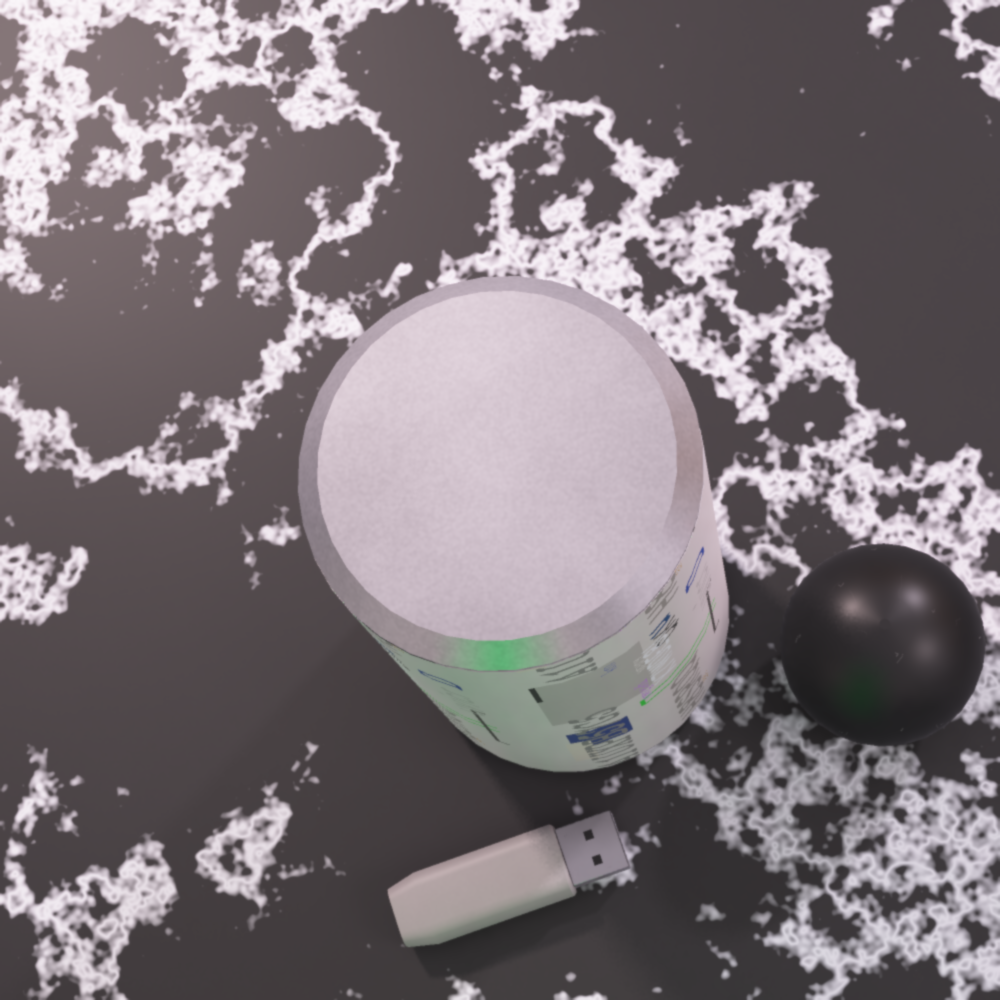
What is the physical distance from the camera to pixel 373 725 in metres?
0.496

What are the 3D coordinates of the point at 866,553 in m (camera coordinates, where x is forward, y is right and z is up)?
(0.460, 0.071, -0.010)

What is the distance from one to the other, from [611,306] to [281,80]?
175 millimetres

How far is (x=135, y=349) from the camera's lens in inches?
20.65

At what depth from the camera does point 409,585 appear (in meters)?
0.376

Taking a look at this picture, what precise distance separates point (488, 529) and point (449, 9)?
0.196m

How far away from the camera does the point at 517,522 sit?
37.7cm

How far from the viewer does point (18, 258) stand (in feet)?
1.751

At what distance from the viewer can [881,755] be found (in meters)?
0.482

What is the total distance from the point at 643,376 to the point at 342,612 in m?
0.142

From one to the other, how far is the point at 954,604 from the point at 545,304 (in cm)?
11.6

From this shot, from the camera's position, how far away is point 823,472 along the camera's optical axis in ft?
1.633

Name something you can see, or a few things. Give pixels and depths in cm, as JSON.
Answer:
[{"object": "ball", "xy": [882, 644], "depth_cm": 44.7}]

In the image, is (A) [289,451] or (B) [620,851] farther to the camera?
(A) [289,451]

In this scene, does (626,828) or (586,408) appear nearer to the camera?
(586,408)

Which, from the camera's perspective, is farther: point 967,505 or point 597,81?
point 597,81

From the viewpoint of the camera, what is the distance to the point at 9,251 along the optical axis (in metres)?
0.534

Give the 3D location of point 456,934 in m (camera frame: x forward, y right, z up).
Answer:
(0.476, -0.009, -0.087)
